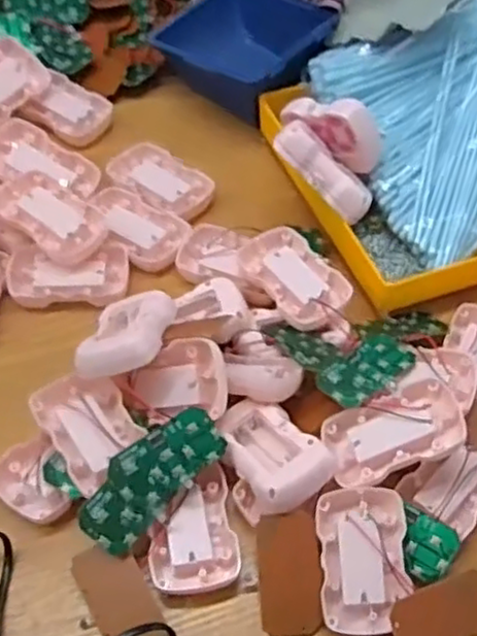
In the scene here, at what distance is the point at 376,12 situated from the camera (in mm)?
682

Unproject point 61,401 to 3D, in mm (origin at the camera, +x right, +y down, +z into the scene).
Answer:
(-115, 56, 472)

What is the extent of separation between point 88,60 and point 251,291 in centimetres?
31.9

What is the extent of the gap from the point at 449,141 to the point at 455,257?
0.096 m

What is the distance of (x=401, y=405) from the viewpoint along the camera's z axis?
1.485 ft

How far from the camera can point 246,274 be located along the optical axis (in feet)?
1.830

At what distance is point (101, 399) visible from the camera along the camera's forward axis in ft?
1.576

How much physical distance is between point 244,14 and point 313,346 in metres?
0.401

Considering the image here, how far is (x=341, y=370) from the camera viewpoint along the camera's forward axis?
18.80 inches

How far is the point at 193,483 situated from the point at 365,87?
36.9 centimetres

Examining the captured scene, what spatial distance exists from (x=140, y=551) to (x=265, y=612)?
0.276ft

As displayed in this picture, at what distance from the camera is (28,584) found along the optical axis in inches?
16.66

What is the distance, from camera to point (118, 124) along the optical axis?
709 millimetres

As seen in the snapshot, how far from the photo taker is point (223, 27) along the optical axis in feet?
2.515

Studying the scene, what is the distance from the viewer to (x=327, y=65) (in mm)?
661

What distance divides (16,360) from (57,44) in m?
0.347

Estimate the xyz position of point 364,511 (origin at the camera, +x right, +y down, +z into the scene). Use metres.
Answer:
(0.078, 0.120, 0.425)

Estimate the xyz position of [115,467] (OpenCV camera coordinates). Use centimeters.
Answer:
(-7.4, 9.1, 42.7)
